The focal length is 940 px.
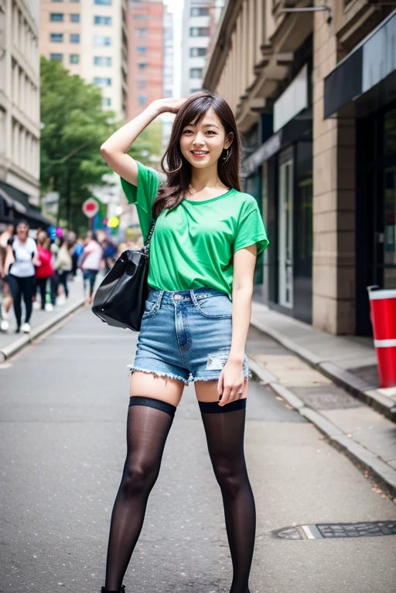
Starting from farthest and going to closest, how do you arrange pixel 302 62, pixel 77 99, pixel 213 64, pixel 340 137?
pixel 77 99 > pixel 213 64 > pixel 302 62 > pixel 340 137

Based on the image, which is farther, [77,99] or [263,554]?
[77,99]

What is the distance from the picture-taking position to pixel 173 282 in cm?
337

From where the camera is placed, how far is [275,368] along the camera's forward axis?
11539 millimetres

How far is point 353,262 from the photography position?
48.4ft

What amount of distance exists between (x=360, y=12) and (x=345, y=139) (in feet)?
7.84

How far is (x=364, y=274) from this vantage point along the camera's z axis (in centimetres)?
1477

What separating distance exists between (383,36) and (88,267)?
1440cm

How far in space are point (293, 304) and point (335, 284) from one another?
15.7 feet

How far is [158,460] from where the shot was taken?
10.9 feet

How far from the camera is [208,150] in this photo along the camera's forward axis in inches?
136

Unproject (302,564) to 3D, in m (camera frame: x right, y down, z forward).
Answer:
(0.46, 1.20, 4.21)

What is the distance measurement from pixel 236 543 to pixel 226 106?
1.59 metres

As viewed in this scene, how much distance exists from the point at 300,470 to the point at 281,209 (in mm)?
17240

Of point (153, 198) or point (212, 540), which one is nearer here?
point (153, 198)

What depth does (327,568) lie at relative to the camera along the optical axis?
4156 mm

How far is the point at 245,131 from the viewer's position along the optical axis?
3141cm

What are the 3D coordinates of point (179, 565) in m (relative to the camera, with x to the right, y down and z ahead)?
(-0.08, 1.19, 4.16)

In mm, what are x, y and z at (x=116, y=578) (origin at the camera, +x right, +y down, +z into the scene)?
(-282, 976, 3250)

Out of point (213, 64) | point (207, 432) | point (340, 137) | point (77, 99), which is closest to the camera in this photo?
point (207, 432)

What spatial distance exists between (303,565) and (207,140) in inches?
77.8

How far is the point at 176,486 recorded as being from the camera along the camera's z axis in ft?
18.7

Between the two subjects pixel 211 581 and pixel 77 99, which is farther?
pixel 77 99
